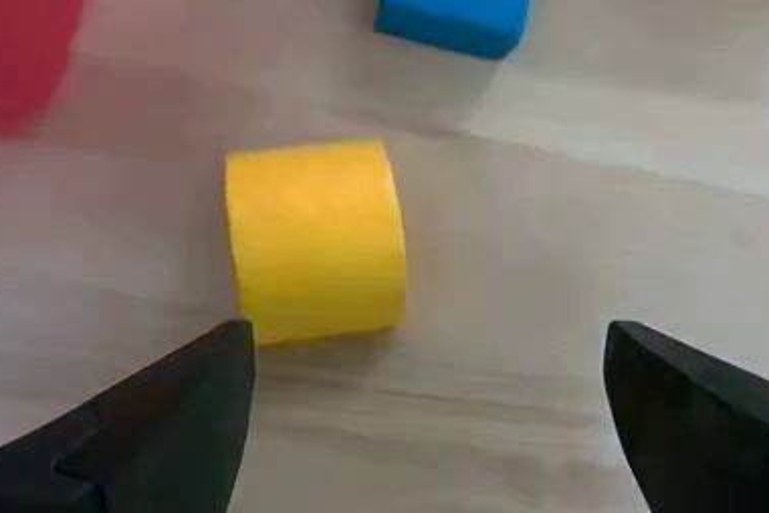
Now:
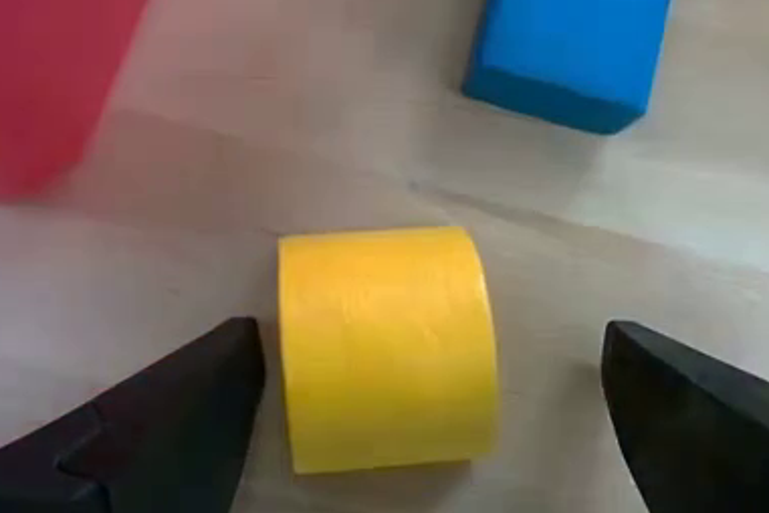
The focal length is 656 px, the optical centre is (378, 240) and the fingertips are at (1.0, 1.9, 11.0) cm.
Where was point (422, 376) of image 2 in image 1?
[346, 263]
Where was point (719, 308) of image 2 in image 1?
[590, 200]
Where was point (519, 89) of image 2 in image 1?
[420, 23]
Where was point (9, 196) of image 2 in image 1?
out of view
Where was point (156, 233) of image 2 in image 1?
[121, 157]
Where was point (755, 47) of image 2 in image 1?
out of view
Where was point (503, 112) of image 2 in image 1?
[407, 43]
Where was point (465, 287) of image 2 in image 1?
[378, 190]
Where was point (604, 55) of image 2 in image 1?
out of view
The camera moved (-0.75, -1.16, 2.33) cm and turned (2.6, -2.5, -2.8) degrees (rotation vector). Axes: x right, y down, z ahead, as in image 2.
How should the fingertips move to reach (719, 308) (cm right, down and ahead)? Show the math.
Same point in image 1: (590, 200)
Lens distortion: small
Corrected for the turn = (590, 200) rotated by (-2.6, 2.5, 2.8) degrees = (623, 241)
Disparity in x = 623 − 719 = -96 px
Pixels from centre = 623 − 378 = 245 px
Depth = (focal length × move right − pixels from centre × move ahead) / disparity = (656 × (-0.75) − 245 × 2.33) / (-96) = (-492 − 570.85) / (-96) = -1062.85 / (-96) = 11.1 cm
Right of the camera = (x − centre x) × depth / focal length = (719 − 378) × 11.1 / 656 = 5.8 cm
Down from the camera = (y − centre y) × depth / focal length = (308 − 240) × 11.1 / 656 = 1.2 cm
Offset = (right, down, depth) − fingertips = (5.8, 1.2, 11.1) − (1.0, 1.9, 11.0) = (4.8, -0.7, 0.1) cm
Would closing now pinch that exact spot? maybe
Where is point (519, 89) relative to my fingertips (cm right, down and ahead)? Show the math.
Same point in image 1: (420, 23)
Lens distortion: small
Corrected for the turn = (420, 23) rotated by (-2.6, 2.5, 2.8) degrees = (458, 58)
Disparity in x = 458 − 519 = -61 px
Pixels from centre = 458 − 378 = 80 px
Depth = (focal length × move right − pixels from centre × move ahead) / disparity = (656 × (-0.75) − 80 × 2.33) / (-61) = (-492 − 186.4) / (-61) = -678.4 / (-61) = 11.1 cm
Right of the camera = (x − centre x) × depth / focal length = (519 − 378) × 11.1 / 656 = 2.4 cm
Down from the camera = (y − centre y) × depth / focal length = (89 − 240) × 11.1 / 656 = -2.6 cm
Offset = (right, down, depth) − fingertips = (2.4, -2.6, 11.1) − (1.0, 1.9, 11.0) = (1.4, -4.5, 0.1) cm
Would closing now pinch that exact spot? no
